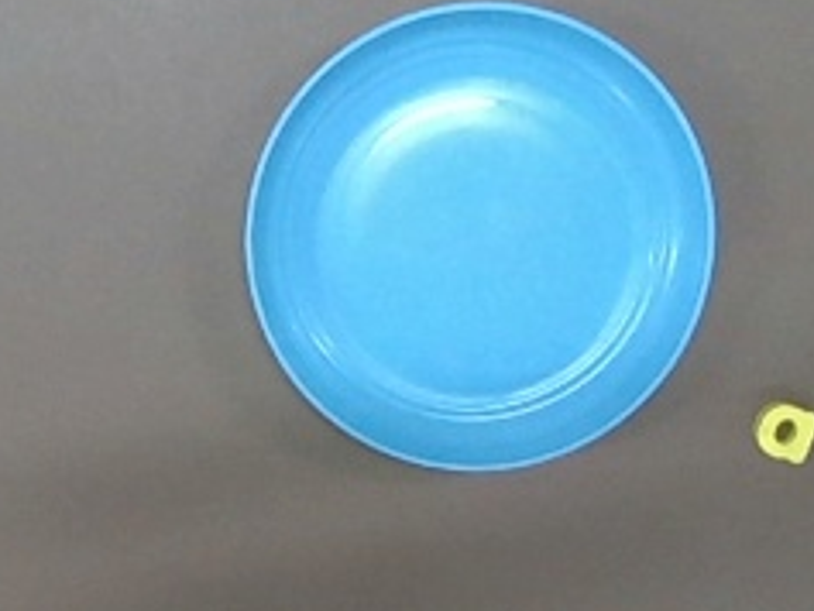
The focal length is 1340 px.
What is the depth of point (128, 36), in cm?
56.6
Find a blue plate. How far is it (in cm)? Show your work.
Location: (482, 238)
Opposite edges: (245, 238), (716, 238)
Apparent size = 716 - 245 = 471 px
True size: about 19.7 cm
Distance = focal length * true size / apparent size = 1340 * 19.7 / 471 = 56.0 cm
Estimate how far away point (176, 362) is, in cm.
59.0
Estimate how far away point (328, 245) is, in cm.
57.4
